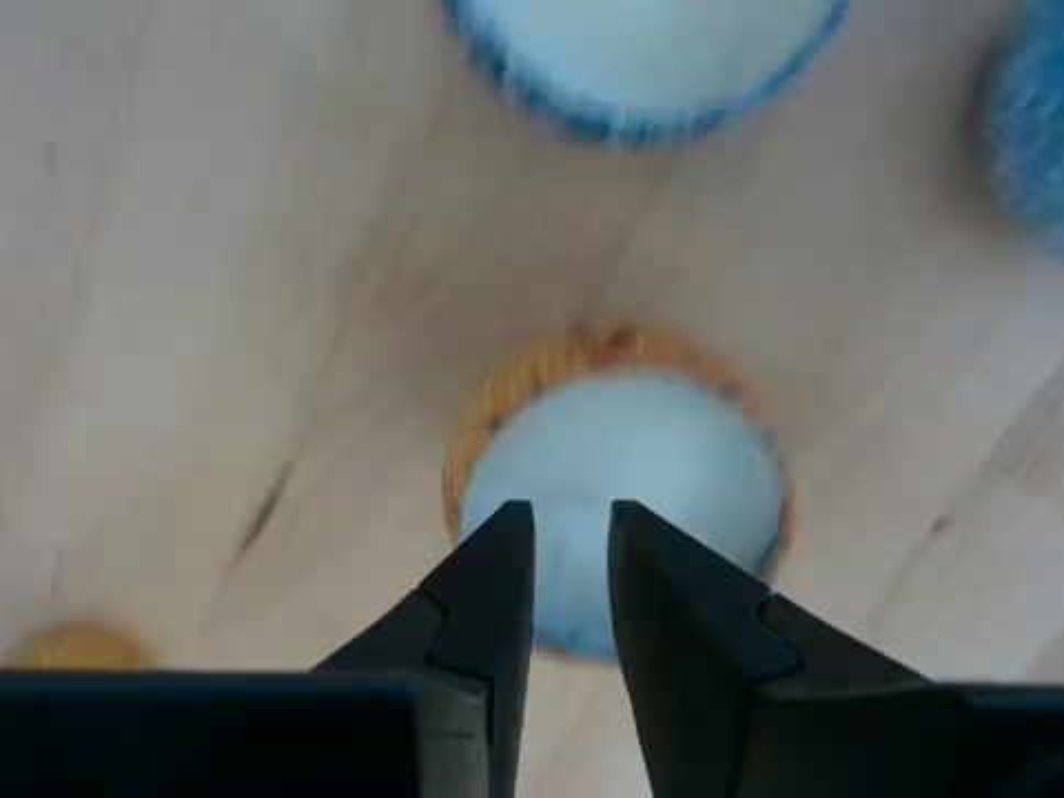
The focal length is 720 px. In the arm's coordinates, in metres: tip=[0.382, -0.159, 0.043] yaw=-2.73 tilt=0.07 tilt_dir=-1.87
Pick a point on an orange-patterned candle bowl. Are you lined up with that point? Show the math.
Orange-patterned candle bowl: at (617, 488)
Spot straight below the gripper: (560, 505)
Gap right in the picture ≈ 0.008 m
Gap up in the picture ≈ 0.004 m
Picture right, in the arm's axes = (cos(yaw), sin(yaw)) = (cos(-2.73), sin(-2.73)) = (-0.916, -0.400)
Picture up, in the arm's axes = (-sin(yaw), cos(yaw)) = (0.400, -0.916)
Move = gap right · picture right + gap up · picture up = 0.008 · (-0.916, -0.400) + 0.004 · (0.400, -0.916) = (-0.006, -0.007) m
Goal = tip + move = (0.382, -0.159) + (-0.006, -0.007) = (0.376, -0.166) m
Length of the move = √((-0.006)² + (-0.007)²) = 0.009 m
Lined up (within 0.02 m)? 0.009 < 0.02, so yes
